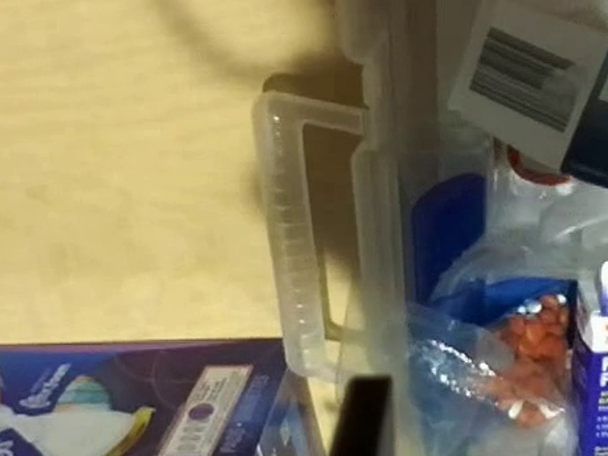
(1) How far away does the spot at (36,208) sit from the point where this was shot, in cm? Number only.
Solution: 48.8
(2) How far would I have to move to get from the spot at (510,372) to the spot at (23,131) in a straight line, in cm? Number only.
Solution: 24.4
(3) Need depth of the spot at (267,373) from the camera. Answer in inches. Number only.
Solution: 18.4
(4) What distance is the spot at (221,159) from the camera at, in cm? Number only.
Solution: 45.3
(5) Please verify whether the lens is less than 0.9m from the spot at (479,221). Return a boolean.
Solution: true
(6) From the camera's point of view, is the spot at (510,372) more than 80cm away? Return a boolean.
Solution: false
